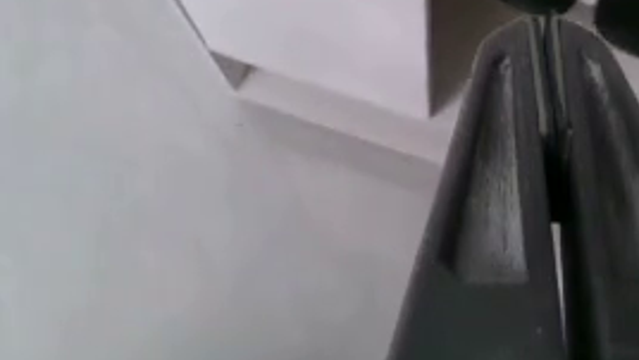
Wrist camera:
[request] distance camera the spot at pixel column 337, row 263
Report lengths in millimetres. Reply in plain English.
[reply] The distance between the lens and the spot at pixel column 337, row 263 is 1041 mm.
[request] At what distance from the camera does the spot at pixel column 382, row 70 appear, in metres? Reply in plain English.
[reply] Along the camera's viewing axis, the spot at pixel column 382, row 70 is 0.804 m out.
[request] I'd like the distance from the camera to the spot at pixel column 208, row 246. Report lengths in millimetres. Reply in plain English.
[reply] Seen from the camera, the spot at pixel column 208, row 246 lies at a depth of 1072 mm.
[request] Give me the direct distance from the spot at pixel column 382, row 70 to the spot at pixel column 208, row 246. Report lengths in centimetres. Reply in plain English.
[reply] The estimated distance from the spot at pixel column 208, row 246 to the spot at pixel column 382, row 70 is 38.7 cm.
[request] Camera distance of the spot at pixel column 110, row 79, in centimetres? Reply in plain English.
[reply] The distance from the camera to the spot at pixel column 110, row 79 is 114.4 cm.
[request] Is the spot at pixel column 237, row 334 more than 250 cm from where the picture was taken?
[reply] No
